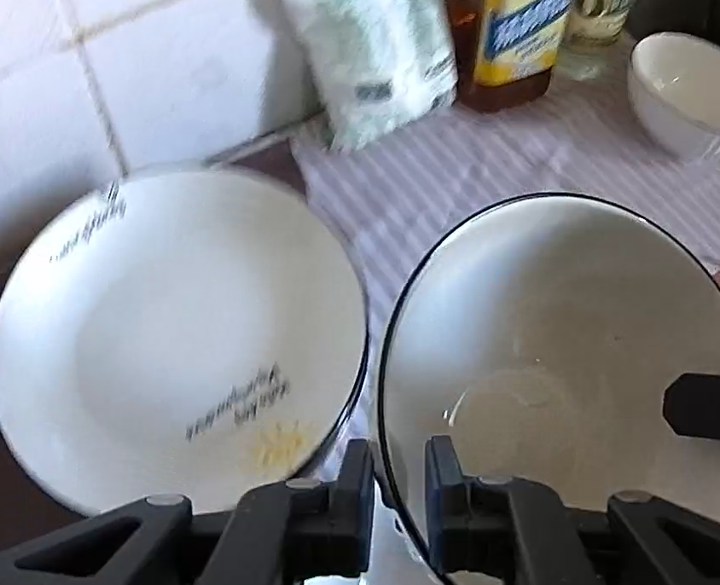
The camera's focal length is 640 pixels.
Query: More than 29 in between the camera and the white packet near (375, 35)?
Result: No
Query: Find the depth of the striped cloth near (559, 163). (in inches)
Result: 17.0 in
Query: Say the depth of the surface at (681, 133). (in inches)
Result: 15.7 in
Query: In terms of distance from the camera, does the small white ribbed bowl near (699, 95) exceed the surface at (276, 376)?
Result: Yes
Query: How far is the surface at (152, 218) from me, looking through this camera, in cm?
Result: 35.8 cm
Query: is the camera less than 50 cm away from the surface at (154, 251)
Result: Yes
